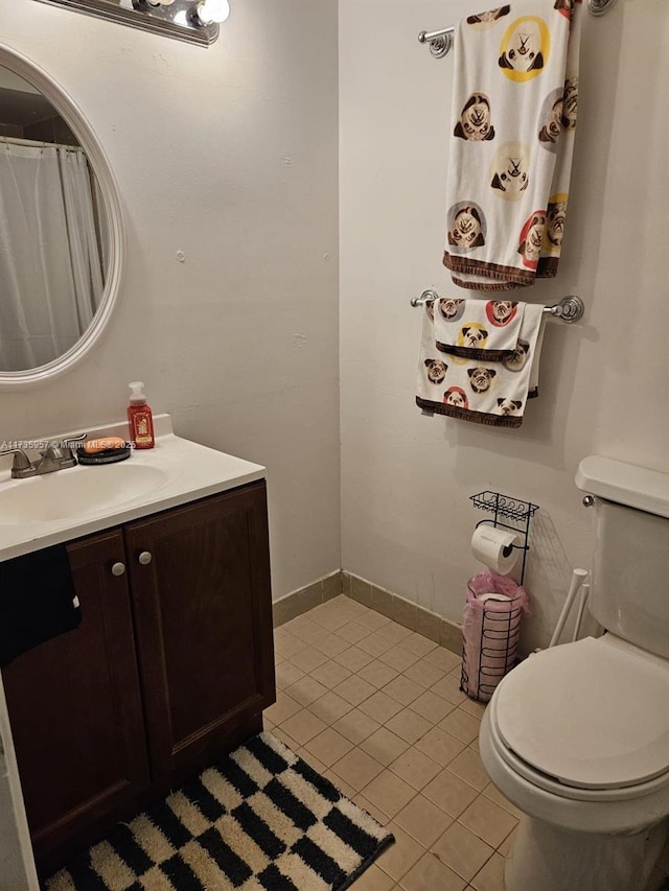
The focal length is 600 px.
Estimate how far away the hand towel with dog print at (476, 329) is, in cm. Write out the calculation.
Edges: (429, 311), (522, 316)
Real size ≈ 27.5 cm
Apparent size = √((522 - 429)² + (316 - 311)²) = 93 px
Distance = focal length × real size / apparent size = 600 × 27.5 / 93 = 177.4 cm
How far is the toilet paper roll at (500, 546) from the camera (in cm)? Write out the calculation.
Edges: (470, 542), (521, 558)
Real size ≈ 16.1 cm
Apparent size = √((521 - 470)² + (558 - 542)²) = 53 px
Distance = focal length × real size / apparent size = 600 × 16.1 / 53 = 182.3 cm
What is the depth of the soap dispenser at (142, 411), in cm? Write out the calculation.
Edges: (136, 381), (143, 450)
Real size ≈ 19.3 cm
Apparent size = √((143 - 136)² + (450 - 381)²) = 69 px
Distance = focal length × real size / apparent size = 600 × 19.3 / 69 = 167.8 cm
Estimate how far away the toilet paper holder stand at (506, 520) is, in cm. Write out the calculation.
Edges: (521, 499), (521, 585)
Real size ≈ 27.5 cm
Apparent size = 585 - 499 = 86 px
Distance = focal length × real size / apparent size = 600 × 27.5 / 86 = 191.9 cm
